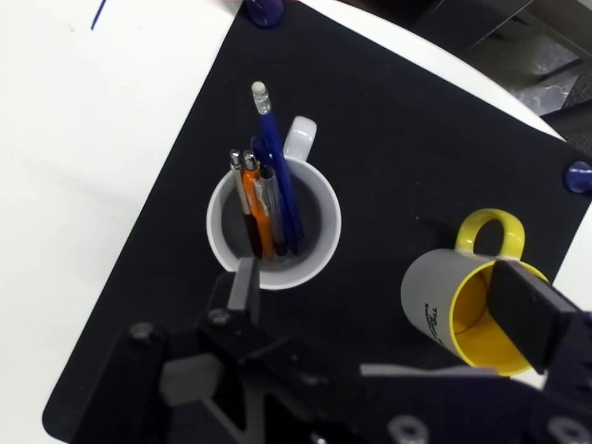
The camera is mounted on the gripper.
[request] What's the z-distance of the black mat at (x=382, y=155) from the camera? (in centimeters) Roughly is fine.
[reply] 38 centimeters.
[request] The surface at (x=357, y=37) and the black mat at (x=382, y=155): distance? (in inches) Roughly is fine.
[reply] 4 inches.
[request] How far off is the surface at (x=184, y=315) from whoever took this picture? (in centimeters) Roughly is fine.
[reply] 37 centimeters.
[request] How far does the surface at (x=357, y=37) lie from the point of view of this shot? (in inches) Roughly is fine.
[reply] 15 inches.
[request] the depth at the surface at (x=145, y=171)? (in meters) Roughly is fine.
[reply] 0.36 meters.
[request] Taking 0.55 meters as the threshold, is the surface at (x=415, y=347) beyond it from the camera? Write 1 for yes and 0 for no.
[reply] 0
